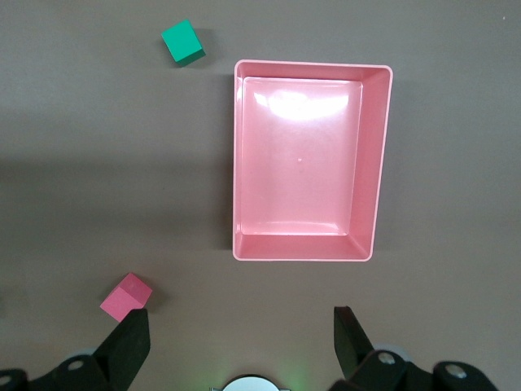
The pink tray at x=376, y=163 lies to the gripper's right.
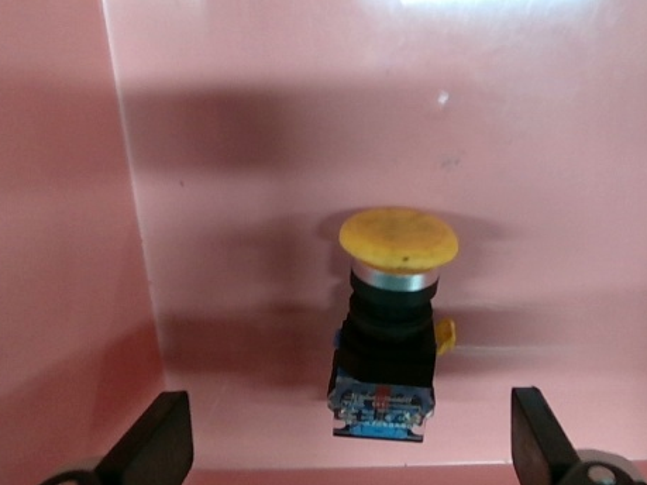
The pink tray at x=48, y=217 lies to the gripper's left.
